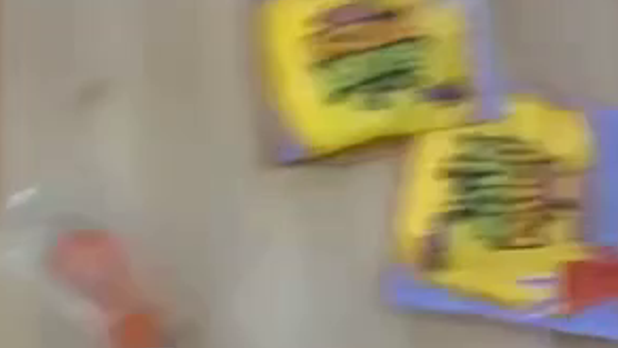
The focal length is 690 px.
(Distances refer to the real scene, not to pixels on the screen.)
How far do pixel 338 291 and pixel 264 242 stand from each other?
0.03 metres

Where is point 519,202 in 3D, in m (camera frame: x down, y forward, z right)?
(0.010, 0.236, 0.065)

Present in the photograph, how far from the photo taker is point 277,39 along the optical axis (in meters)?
0.24

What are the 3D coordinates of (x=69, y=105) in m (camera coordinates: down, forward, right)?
(-0.024, 0.232, -0.083)

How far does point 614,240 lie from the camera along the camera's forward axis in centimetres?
24.5

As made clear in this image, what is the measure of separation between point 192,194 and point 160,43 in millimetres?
56

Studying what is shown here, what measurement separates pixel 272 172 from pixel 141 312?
6.5 centimetres

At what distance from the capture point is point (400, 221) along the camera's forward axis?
0.782ft

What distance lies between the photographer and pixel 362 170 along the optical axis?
0.24 meters

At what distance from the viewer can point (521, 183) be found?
9.36 inches

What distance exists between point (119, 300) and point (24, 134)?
0.07 metres

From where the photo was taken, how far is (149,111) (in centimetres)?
23.7

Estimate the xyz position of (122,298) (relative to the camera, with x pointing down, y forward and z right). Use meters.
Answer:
(0.040, 0.216, -0.061)

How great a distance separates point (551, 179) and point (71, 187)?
157 millimetres

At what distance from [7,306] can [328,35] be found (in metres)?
0.14

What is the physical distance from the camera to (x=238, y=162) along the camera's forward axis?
237mm

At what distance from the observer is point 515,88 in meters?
0.26

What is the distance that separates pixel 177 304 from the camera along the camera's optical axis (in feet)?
0.72
